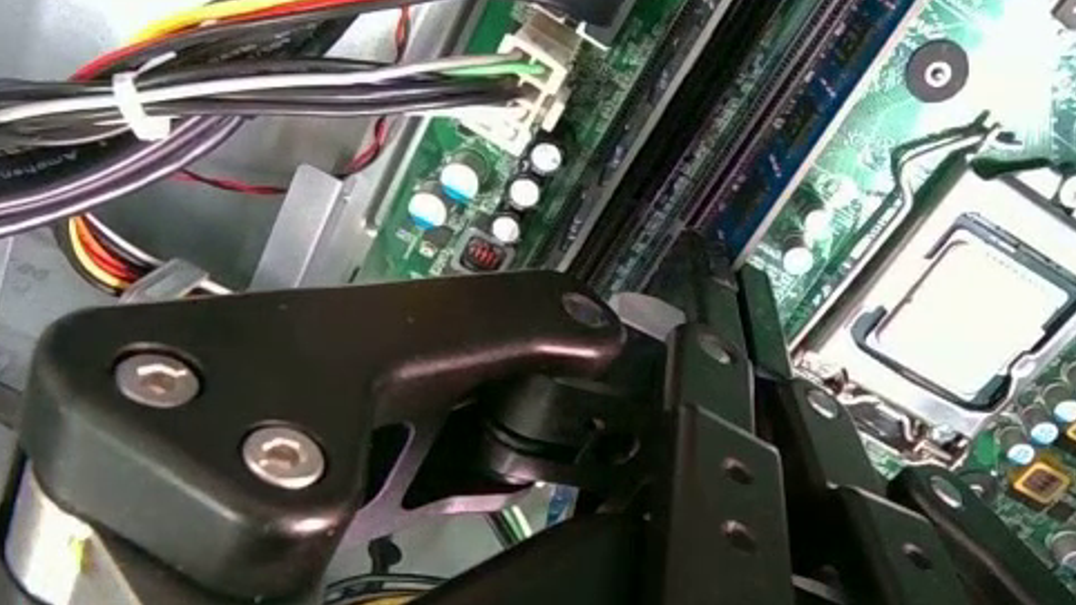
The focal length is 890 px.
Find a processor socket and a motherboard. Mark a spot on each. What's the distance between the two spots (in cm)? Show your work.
Processor socket: pixel (992, 275), depth ≈ 18.5 cm
Motherboard: pixel (1028, 146), depth ≈ 17.5 cm
Offset in the image plane ≈ 2.5 cm
Depth offset = 18.5 - 17.5 = 1.0 cm
Distance = sqrt(offset in the image plane^2 + depth offset^2) = sqrt(2.5^2 + 1.0^2) = 2.7 cm
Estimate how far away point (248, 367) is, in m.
0.08
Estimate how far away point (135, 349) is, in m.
0.08
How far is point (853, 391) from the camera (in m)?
0.20
